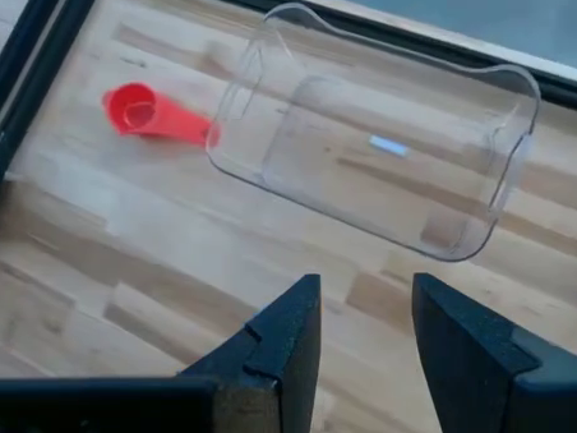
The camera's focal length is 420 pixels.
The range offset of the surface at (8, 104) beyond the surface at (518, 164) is 0.178 meters.
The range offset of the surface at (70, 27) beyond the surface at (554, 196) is 0.193 meters.
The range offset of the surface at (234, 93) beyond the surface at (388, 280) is 0.087 meters.
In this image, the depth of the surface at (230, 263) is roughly 0.467 meters.
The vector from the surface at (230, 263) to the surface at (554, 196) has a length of 0.345 meters.
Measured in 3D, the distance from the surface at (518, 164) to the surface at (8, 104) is 0.629 meters.
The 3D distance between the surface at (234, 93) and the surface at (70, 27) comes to 0.256 meters.
